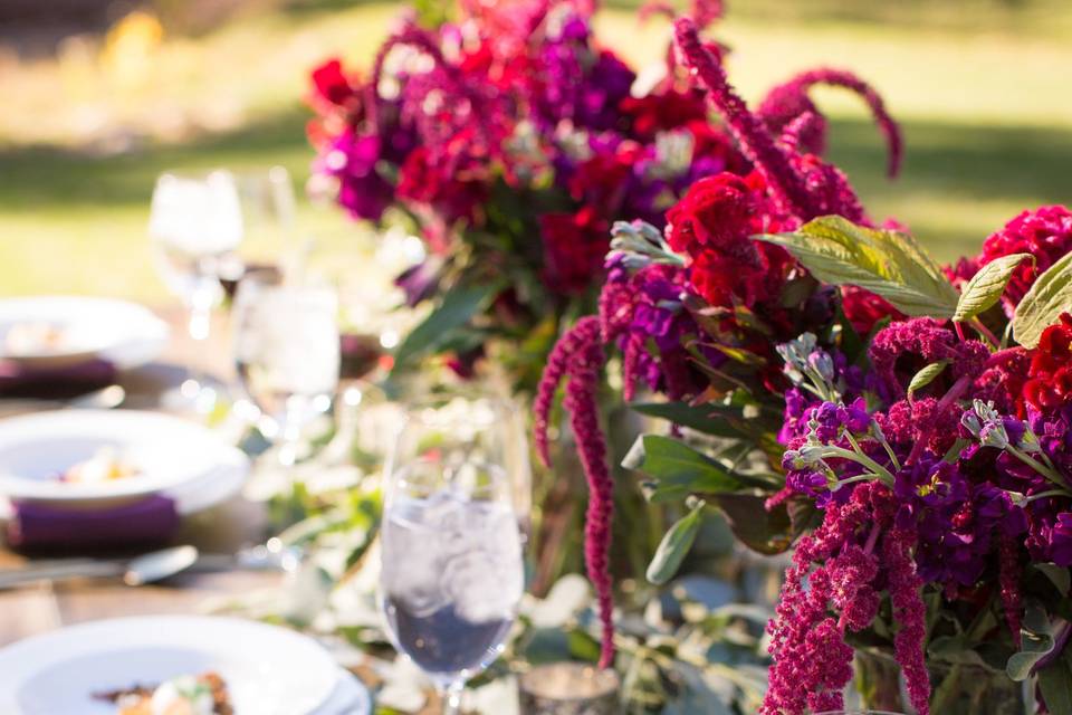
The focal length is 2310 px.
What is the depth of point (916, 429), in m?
1.246
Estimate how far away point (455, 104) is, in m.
1.808
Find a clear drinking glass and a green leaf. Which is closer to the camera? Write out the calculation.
Clear drinking glass: at (216, 242), depth ≈ 223.0 cm
Green leaf: at (872, 263), depth ≈ 130.4 cm
Depths: 130.4 < 223.0
Closer: green leaf
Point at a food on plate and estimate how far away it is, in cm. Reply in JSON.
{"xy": [99, 468], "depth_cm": 196.5}
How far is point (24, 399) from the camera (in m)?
2.232
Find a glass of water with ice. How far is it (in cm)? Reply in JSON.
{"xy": [287, 354], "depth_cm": 185.0}
